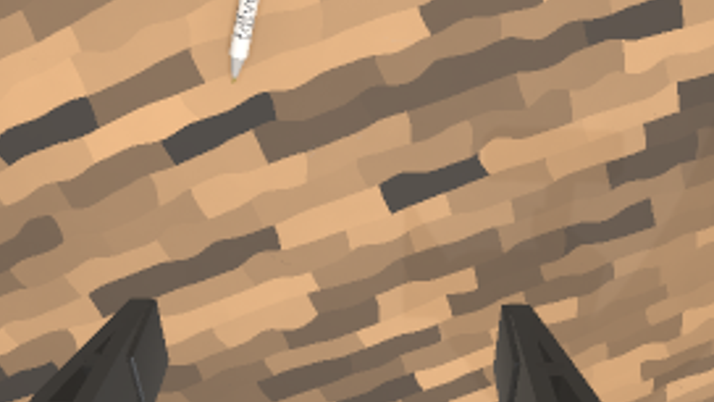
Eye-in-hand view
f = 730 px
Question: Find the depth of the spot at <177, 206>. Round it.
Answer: 42 centimetres

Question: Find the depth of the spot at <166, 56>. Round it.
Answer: 38 centimetres

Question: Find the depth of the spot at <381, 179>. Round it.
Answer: 43 centimetres

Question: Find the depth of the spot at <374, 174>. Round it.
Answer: 43 centimetres

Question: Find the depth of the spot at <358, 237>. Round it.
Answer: 45 centimetres

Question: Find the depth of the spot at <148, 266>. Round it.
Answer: 44 centimetres

